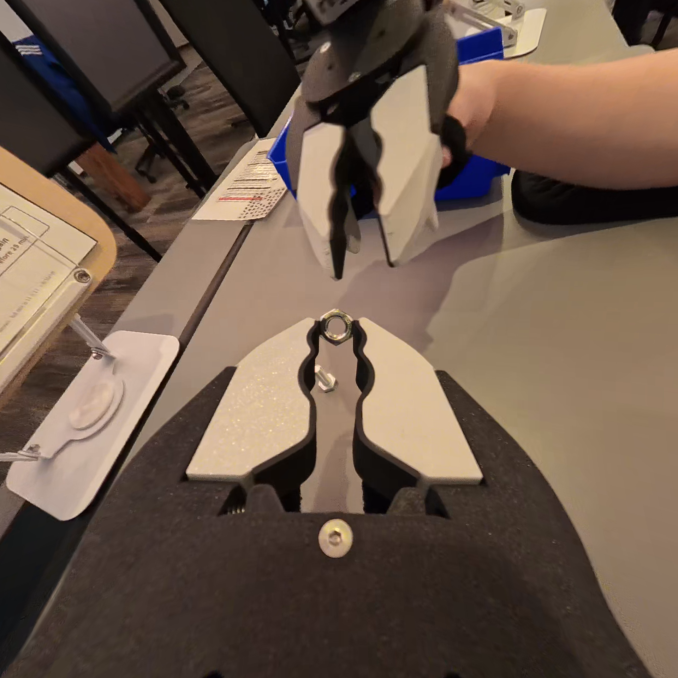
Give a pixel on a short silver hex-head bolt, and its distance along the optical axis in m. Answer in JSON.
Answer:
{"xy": [324, 378], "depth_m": 0.274}

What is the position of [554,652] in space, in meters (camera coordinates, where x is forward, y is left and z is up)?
(0.038, -0.029, -0.042)

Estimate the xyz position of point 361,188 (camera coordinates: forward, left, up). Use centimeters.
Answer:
(18.8, -1.5, 10.0)

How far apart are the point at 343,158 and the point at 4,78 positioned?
102.2 centimetres

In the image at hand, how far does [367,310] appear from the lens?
327mm

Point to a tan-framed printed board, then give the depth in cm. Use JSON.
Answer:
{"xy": [44, 256], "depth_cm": 26.3}

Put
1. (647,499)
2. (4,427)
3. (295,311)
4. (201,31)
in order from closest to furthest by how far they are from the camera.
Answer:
(647,499) → (295,311) → (201,31) → (4,427)

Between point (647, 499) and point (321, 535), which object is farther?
point (647, 499)

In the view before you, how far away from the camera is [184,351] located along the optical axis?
0.381 meters

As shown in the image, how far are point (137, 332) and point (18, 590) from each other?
0.297 m

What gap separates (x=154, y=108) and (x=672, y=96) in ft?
3.120

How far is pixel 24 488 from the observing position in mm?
336

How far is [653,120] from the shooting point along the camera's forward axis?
211 mm

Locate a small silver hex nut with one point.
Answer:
(335,330)

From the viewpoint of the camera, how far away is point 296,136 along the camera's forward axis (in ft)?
0.557

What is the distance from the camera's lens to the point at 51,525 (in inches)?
11.93

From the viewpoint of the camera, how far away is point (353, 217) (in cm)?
18.7

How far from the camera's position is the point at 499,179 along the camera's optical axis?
37.3 centimetres

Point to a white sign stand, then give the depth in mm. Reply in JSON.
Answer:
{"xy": [78, 414], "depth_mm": 359}

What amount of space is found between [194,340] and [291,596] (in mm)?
394

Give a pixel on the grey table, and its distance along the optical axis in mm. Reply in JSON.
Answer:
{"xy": [550, 367], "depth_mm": 239}

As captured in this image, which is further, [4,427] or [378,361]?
[4,427]
